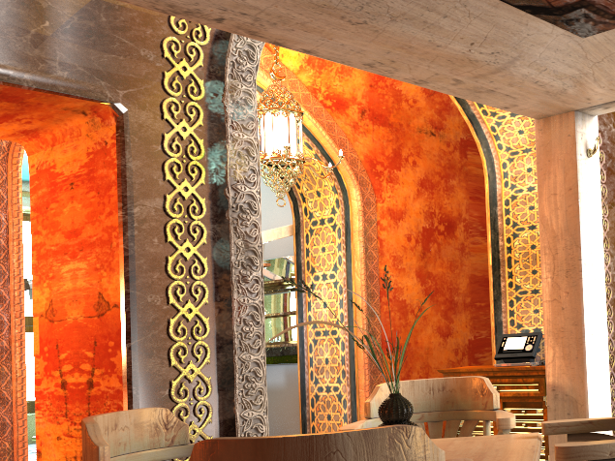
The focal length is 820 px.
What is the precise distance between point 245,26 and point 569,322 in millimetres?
2050

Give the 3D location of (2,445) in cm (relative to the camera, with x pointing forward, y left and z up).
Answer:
(754, 235, -176)

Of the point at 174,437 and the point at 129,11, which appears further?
the point at 129,11

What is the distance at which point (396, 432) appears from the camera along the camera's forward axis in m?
1.99

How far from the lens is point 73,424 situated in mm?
5224

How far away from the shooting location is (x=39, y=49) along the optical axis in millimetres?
4750

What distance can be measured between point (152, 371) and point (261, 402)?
2.15 feet

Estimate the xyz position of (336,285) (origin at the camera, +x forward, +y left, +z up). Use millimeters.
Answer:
(10317, -348, -659)

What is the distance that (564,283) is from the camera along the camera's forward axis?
3958 mm

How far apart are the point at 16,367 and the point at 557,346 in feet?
16.7

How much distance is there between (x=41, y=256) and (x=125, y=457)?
2.48 meters

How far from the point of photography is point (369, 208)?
10.3 meters

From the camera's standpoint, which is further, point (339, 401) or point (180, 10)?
point (339, 401)

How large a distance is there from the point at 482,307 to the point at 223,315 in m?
6.88

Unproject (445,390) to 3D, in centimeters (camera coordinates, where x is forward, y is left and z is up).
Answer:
(405, -66, -79)

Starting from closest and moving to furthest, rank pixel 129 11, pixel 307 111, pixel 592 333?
pixel 592 333
pixel 129 11
pixel 307 111

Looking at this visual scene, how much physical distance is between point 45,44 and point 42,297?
1.59 m

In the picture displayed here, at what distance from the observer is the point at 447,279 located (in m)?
11.0

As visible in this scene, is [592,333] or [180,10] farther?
[592,333]

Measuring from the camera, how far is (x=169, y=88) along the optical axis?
5.13m

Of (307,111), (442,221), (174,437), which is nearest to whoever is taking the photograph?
(174,437)

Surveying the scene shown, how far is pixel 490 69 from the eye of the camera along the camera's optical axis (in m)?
3.39

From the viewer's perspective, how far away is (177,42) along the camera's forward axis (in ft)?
17.1
